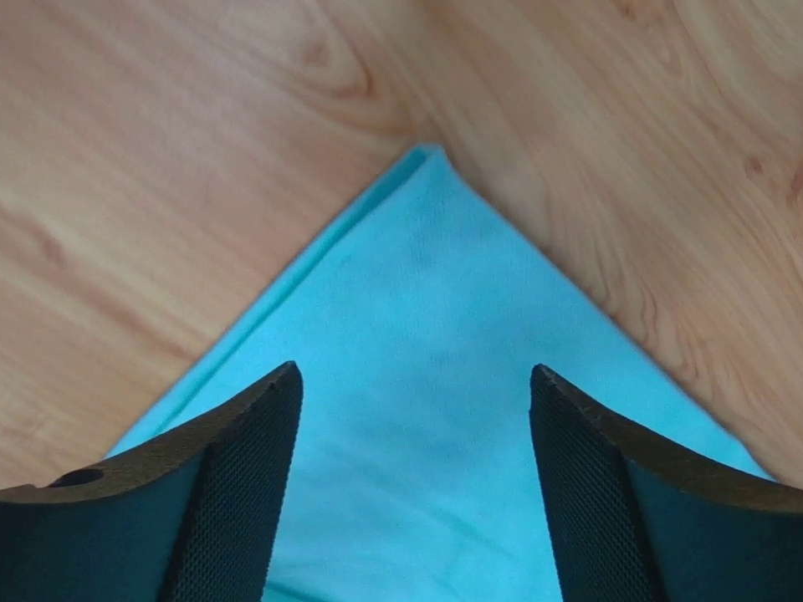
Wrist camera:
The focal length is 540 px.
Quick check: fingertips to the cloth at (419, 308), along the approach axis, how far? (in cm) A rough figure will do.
5cm
